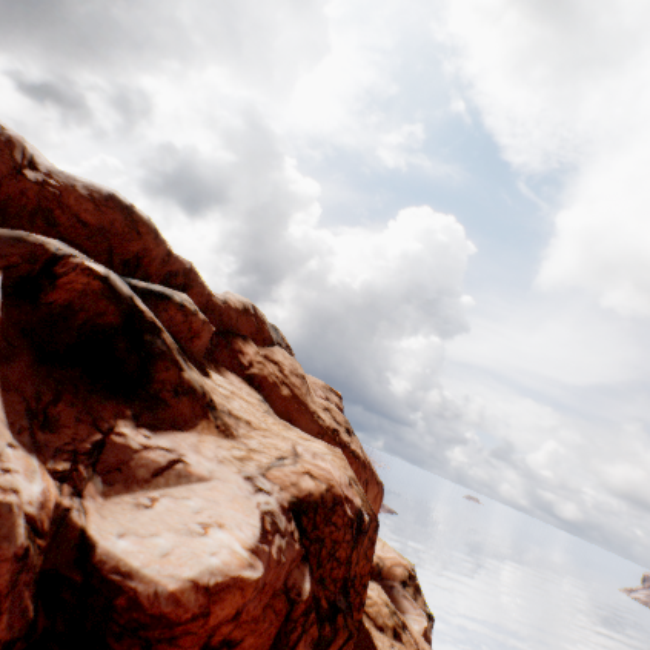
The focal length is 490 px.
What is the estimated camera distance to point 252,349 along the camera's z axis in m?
34.1

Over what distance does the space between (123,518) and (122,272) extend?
14.3m

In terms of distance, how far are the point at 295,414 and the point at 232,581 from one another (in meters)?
20.5

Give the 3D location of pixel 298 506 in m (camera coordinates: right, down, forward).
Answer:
(-0.96, 7.05, 19.74)

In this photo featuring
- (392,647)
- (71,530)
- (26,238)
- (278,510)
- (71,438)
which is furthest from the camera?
(392,647)

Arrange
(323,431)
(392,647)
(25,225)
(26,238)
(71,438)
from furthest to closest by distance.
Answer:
1. (323,431)
2. (392,647)
3. (25,225)
4. (26,238)
5. (71,438)

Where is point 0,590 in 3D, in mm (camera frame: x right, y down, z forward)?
(-6996, 5742, 11495)

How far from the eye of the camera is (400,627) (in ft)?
94.5

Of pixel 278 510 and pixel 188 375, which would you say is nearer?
pixel 278 510

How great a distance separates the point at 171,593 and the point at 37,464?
5091 millimetres

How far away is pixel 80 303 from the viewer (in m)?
19.4

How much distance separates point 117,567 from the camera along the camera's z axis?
44.6 feet

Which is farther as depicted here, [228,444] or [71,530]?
[228,444]

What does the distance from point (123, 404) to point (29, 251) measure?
688 cm

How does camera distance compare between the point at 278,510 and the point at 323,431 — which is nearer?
the point at 278,510

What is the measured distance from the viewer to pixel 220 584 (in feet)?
45.4

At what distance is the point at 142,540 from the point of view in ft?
47.4

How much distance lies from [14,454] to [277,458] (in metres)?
10.6

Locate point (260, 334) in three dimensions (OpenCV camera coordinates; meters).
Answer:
(-4.64, 0.62, 36.56)

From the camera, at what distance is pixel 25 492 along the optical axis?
12707 millimetres

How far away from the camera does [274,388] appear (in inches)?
1324

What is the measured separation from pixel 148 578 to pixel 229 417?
9.98 metres

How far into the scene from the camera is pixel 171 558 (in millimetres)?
13983
